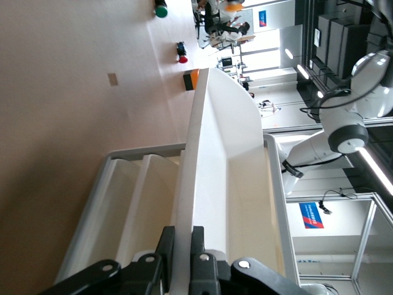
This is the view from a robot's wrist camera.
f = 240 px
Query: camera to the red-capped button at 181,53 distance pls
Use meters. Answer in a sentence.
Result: From where the picture was taken, the red-capped button at 181,53 is about 0.946 meters away.
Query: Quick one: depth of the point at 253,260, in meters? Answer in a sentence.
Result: From where the picture was taken, the point at 253,260 is about 0.114 meters away.
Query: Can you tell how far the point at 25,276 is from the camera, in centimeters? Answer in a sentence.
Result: In camera coordinates, the point at 25,276 has a depth of 25.9 centimeters.
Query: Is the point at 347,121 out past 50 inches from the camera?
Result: nope
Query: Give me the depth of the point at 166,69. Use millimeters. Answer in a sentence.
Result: The distance between the lens and the point at 166,69 is 808 millimeters.
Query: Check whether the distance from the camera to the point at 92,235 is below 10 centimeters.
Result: nope
